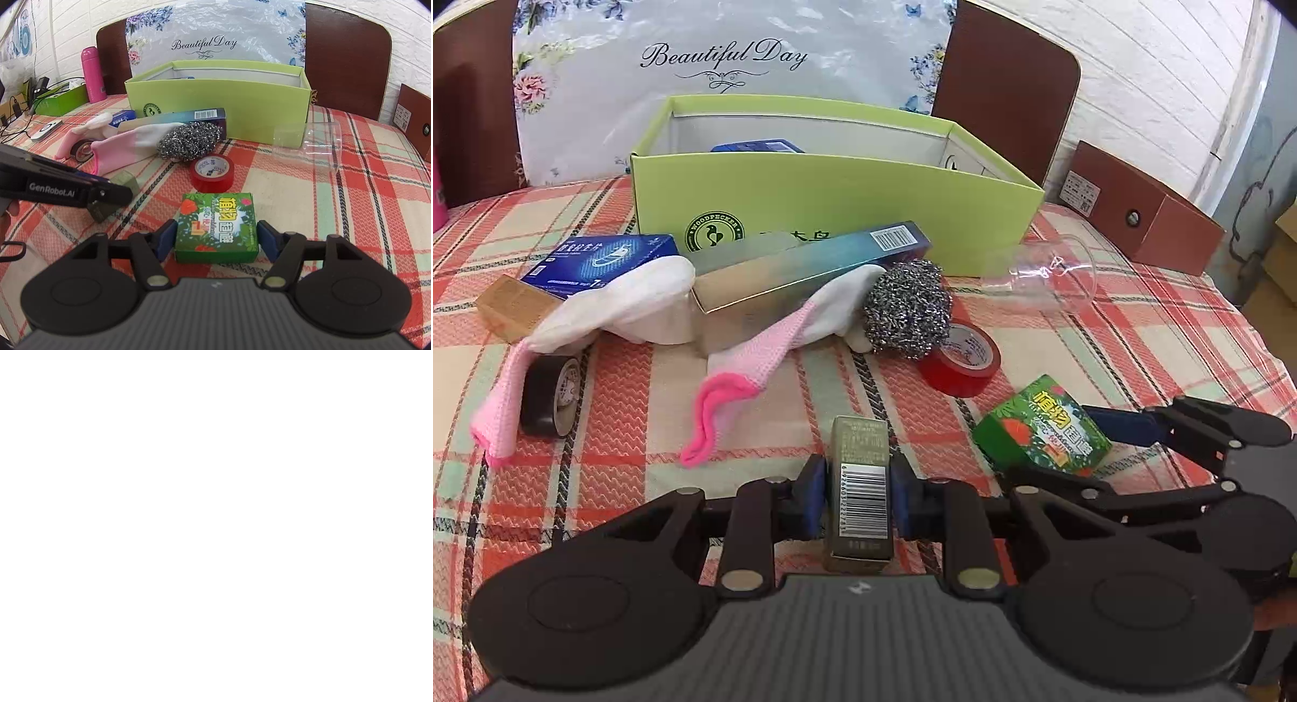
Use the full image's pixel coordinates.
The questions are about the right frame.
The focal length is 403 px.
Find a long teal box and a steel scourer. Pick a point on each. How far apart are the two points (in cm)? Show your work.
Long teal box: pixel (806, 264), depth ≈ 19.6 cm
Steel scourer: pixel (909, 307), depth ≈ 19.6 cm
Offset across the image ≈ 5.6 cm
Depth offset = 19.6 - 19.6 = 0.0 cm
Distance = √(offset across the image² + depth offset²) = √(5.6² + 0.0²) = 5.6 cm
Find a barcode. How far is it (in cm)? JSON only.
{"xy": [860, 476], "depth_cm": 13.4}
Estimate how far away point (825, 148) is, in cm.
33.5
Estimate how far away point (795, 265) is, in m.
0.19
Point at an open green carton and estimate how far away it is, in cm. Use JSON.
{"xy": [833, 199], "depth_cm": 22.3}
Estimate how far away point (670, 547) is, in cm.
6.7
